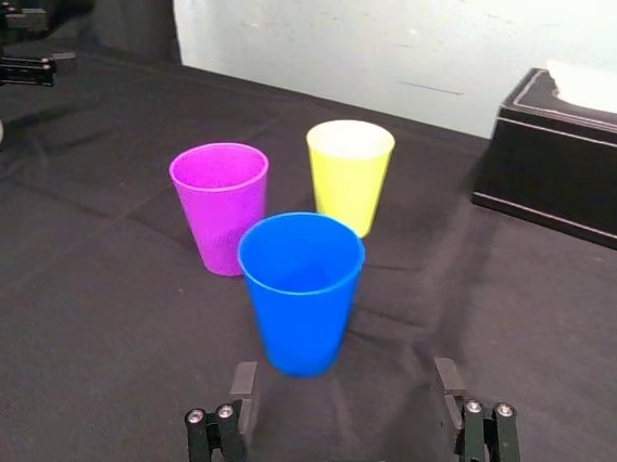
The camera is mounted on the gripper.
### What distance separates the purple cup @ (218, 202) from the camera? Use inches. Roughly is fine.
10

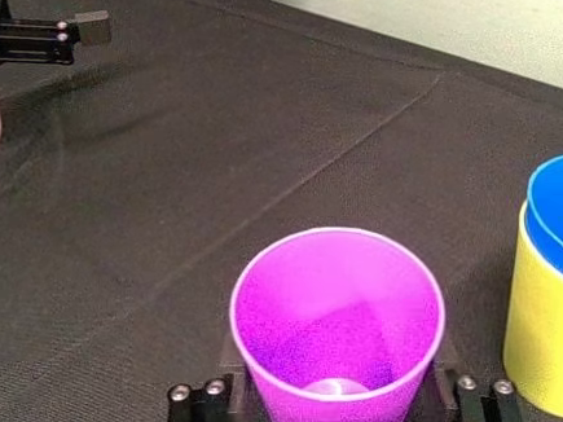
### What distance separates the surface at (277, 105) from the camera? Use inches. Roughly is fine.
16

